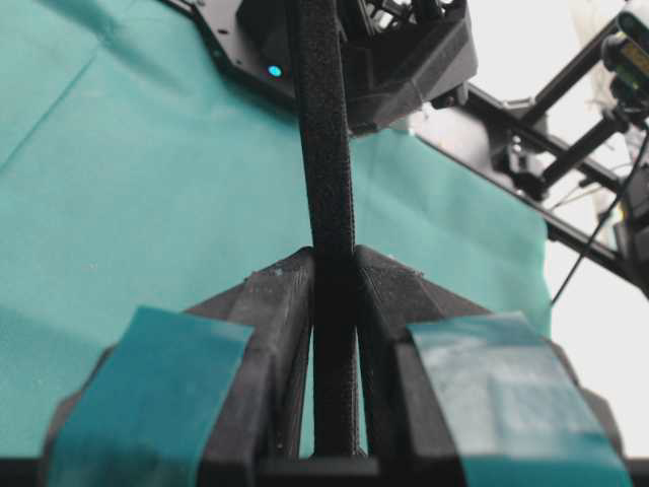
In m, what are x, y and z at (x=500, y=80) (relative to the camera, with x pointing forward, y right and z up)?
(0.885, 0.256, 0.217)

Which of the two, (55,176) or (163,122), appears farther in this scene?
(163,122)

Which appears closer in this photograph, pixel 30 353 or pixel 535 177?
pixel 30 353

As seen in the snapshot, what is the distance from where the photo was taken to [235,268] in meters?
0.460

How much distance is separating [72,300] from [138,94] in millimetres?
200

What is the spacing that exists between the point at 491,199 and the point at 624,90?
23.4 centimetres

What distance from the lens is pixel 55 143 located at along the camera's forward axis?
1.467 ft

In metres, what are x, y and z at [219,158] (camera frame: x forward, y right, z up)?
(0.518, -0.076, 0.064)

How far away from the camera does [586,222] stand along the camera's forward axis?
75.9 centimetres

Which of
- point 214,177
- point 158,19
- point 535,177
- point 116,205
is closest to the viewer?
point 116,205

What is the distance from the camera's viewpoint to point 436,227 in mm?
604

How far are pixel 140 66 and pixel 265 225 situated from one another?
0.174 m

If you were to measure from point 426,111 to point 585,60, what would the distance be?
19.7cm

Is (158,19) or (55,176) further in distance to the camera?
(158,19)

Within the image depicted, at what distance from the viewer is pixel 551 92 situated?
0.791 meters

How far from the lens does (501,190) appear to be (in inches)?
26.83

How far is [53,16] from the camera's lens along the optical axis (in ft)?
1.708

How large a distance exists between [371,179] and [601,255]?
0.298 meters

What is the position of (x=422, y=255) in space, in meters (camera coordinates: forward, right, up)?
(0.571, 0.096, -0.014)

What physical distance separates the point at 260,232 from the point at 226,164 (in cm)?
6.7

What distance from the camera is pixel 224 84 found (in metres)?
0.575

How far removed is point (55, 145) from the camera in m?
0.446

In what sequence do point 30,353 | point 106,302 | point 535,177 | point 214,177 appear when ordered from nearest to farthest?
point 30,353 < point 106,302 < point 214,177 < point 535,177
